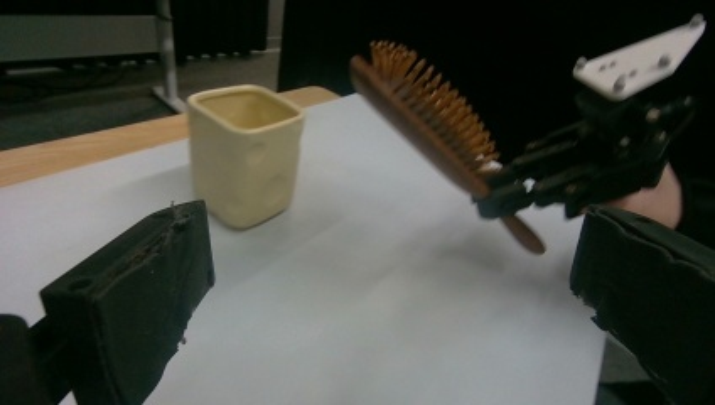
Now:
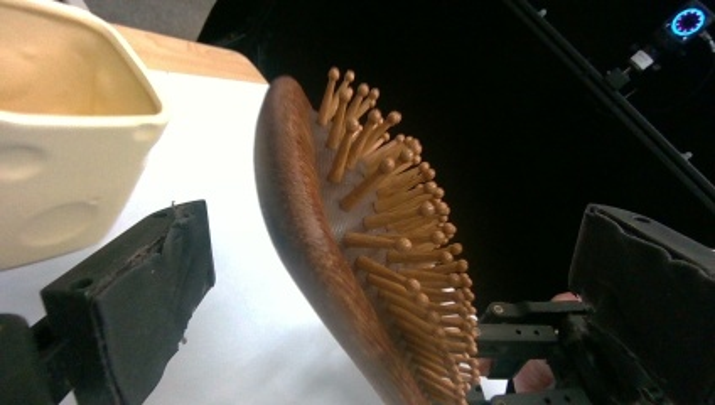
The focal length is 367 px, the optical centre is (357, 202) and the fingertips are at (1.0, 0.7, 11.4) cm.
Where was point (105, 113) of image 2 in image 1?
[278, 121]
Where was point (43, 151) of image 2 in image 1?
[264, 144]
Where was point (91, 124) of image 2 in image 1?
[277, 125]
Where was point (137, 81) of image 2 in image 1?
[282, 106]
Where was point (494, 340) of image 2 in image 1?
[530, 160]
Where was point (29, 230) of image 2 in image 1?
[264, 195]
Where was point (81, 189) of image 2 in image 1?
[278, 166]
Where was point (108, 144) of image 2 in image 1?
[285, 135]
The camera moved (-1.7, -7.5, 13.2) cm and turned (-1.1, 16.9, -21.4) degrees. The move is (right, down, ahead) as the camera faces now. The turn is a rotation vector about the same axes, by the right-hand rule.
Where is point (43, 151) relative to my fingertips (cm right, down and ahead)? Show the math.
Same point in image 1: (264, 144)
Lens distortion: small
With the camera's turn undone = (264, 144) rotated by (1.1, -16.9, 21.4) degrees = (172, 74)
Shift in x = 172 - 43 = 129 px
Pixels from centre = 172 - 357 = -185 px
Depth = (focal length * move right - pixels from centre * move ahead) / shift = (367 * (-1.7) - (-185) * 13.2) / 129 = (-623.9 - (-2442)) / 129 = 1818.1 / 129 = 14.1 cm
Right of the camera = (x - centre x) * depth / focal length = (43 - 357) * 14.1 / 367 = -12.1 cm
Down from the camera = (y - centre y) * depth / focal length = (151 - 202) * 14.1 / 367 = -2.0 cm
Offset = (right, down, depth) - fingertips = (-12.1, -2.0, 14.1) - (1.0, 0.7, 11.4) = (-13.1, -2.7, 2.7) cm
Would closing now pinch that exact spot? no
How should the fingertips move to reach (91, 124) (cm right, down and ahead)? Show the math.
Same point in image 1: (277, 125)
Lens distortion: small
With the camera's turn undone = (277, 125) rotated by (1.1, -16.9, 21.4) degrees = (195, 61)
Shift in x = 195 - 91 = 104 px
Pixels from centre = 195 - 357 = -162 px
Depth = (focal length * move right - pixels from centre * move ahead) / shift = (367 * (-1.7) - (-162) * 13.2) / 104 = (-623.9 - (-2138.4)) / 104 = 1514.5 / 104 = 14.6 cm
Right of the camera ~ -10.7 cm
Down from the camera ~ -3.2 cm
Offset = (right, down, depth) - fingertips = (-10.7, -3.2, 14.6) - (1.0, 0.7, 11.4) = (-11.7, -3.9, 3.2) cm
Would closing now pinch that exact spot? no
